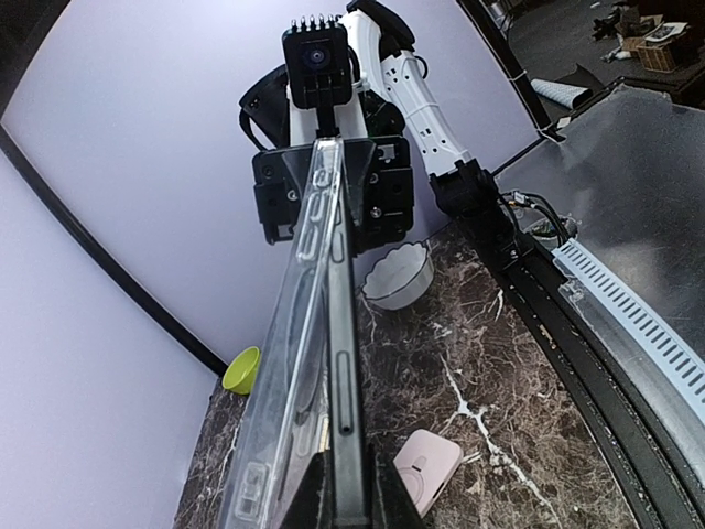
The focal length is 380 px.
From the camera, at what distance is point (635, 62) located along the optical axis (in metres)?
2.067

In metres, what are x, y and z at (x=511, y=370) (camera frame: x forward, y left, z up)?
(0.394, -0.193, -0.121)

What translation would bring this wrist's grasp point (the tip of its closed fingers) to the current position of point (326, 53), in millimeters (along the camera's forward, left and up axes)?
(97, 12, 173)

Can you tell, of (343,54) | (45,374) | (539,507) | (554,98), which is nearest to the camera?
(343,54)

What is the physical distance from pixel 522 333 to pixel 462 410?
0.119m

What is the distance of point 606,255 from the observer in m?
0.402

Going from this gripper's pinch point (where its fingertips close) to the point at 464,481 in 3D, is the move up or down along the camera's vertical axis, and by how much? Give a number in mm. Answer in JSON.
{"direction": "down", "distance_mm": 165}

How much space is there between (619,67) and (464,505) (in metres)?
3.350

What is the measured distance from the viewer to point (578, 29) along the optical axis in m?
3.274

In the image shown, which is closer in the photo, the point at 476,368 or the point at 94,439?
the point at 476,368

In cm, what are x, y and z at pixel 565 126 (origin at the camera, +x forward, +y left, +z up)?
(69.3, -48.7, 30.5)

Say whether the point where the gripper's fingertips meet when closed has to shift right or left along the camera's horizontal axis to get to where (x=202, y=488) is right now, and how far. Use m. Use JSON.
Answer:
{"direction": "left", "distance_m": 0.270}

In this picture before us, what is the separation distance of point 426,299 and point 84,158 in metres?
0.831

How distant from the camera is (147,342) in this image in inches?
33.35

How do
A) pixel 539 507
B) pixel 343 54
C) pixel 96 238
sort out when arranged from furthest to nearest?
pixel 96 238
pixel 539 507
pixel 343 54

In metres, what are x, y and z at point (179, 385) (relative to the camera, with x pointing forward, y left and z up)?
(0.854, 0.412, -0.299)

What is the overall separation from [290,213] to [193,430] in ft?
2.568

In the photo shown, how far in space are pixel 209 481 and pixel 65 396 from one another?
331 mm

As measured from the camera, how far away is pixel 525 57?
3758 millimetres

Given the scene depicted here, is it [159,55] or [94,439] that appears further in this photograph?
[159,55]

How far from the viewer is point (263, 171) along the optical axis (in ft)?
0.742

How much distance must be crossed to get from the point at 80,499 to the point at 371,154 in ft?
2.386

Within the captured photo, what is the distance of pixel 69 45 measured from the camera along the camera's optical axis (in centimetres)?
60.2

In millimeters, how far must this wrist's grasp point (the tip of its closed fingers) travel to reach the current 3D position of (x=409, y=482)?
327

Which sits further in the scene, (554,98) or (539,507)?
(554,98)

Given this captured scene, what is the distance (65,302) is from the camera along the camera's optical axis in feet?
2.261

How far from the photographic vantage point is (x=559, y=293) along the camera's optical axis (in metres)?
0.422
